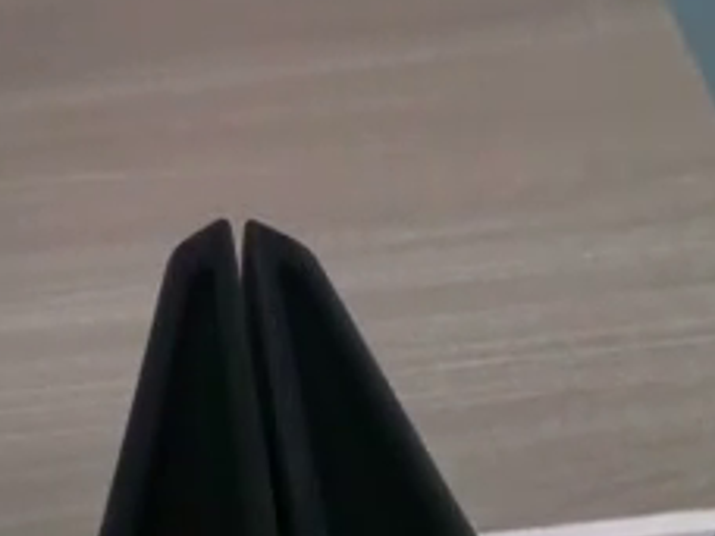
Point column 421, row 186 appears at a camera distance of 51.1cm.
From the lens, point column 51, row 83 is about 51.8cm away.
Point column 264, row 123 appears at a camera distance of 51.7cm.
